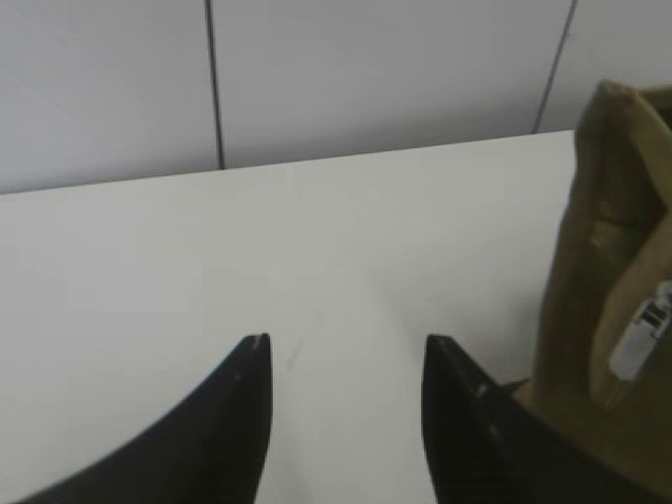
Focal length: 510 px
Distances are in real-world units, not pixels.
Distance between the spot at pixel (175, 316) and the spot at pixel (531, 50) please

Approx. 0.45 m

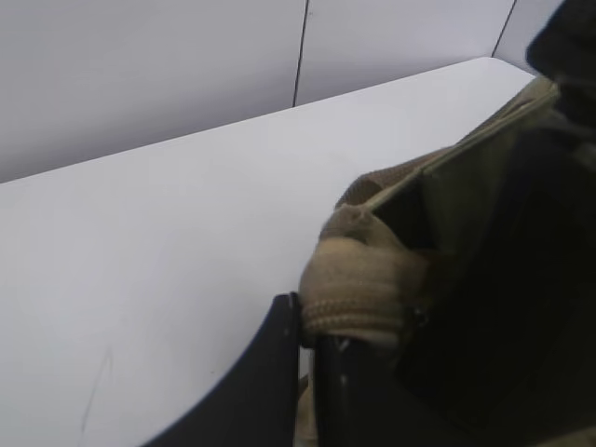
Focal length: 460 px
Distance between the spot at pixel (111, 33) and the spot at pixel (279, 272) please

Approx. 0.26 m

